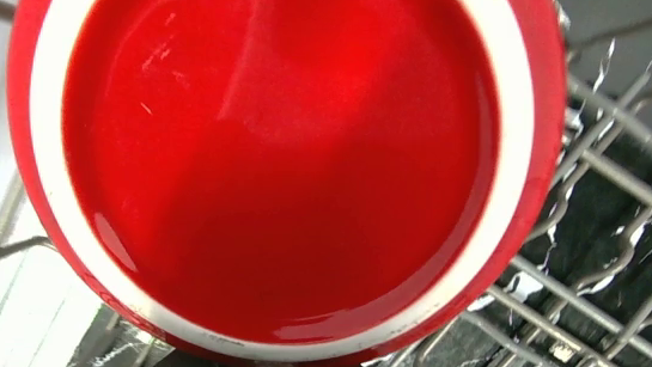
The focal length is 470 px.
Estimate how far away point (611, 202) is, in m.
0.171
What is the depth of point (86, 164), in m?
0.077
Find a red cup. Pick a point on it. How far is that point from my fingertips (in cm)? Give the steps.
Where the fingertips would meet: pixel (268, 312), depth ≈ 14.9 cm
Red cup: pixel (287, 158), depth ≈ 7.8 cm
Ahead = object depth − fingertip depth = 7.8 − 14.9 = -7.1 cm
Right of the fingertips ≈ 0.4 cm
Down from the fingertips ≈ -3.5 cm
Straight-line distance = √(ahead² + right² + down²) = √((-7.1)² + 0.4² + (-3.5)²) = 7.9 cm
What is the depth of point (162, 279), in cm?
8.2
